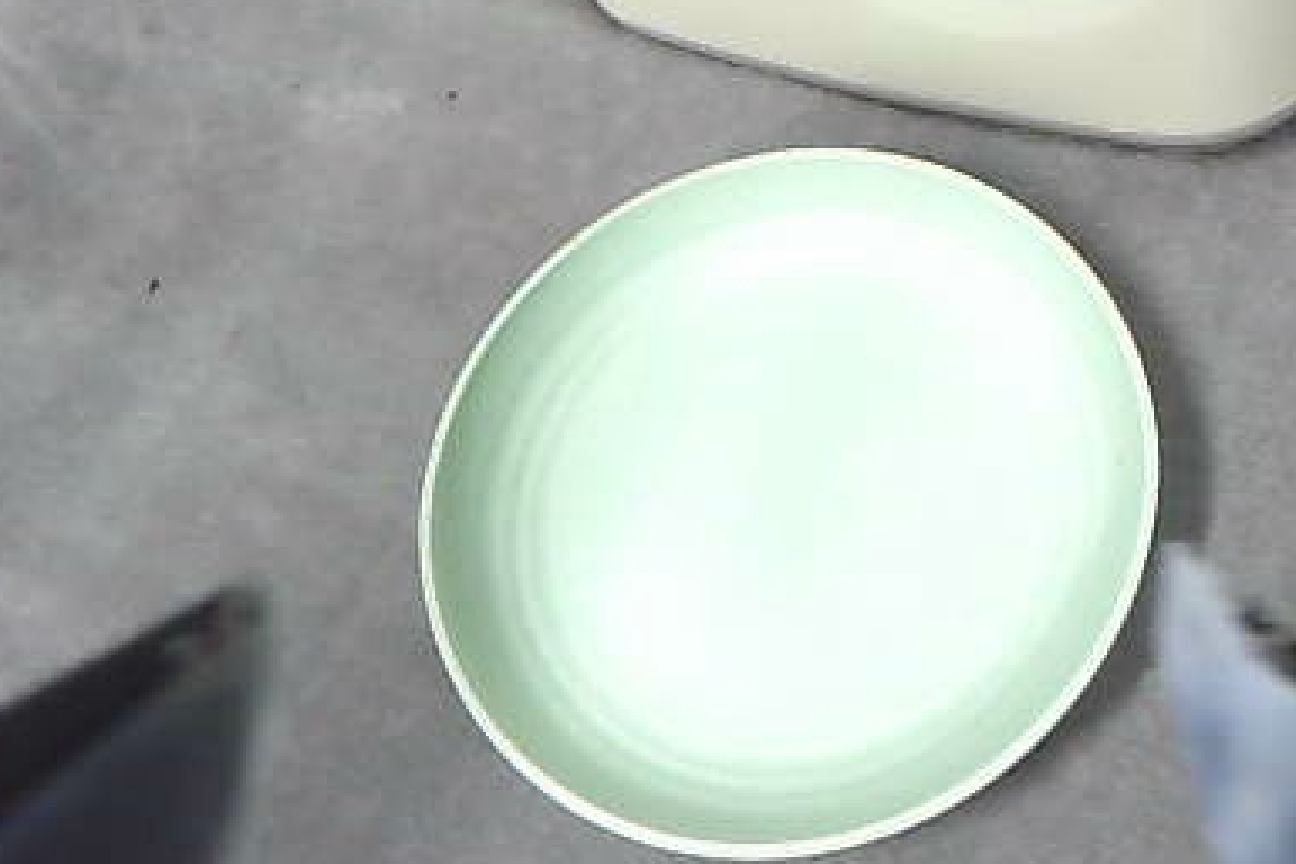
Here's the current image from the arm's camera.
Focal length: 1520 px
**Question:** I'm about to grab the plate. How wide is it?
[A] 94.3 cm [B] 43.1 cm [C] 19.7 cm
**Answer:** C

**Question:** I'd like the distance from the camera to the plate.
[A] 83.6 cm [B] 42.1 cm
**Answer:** B

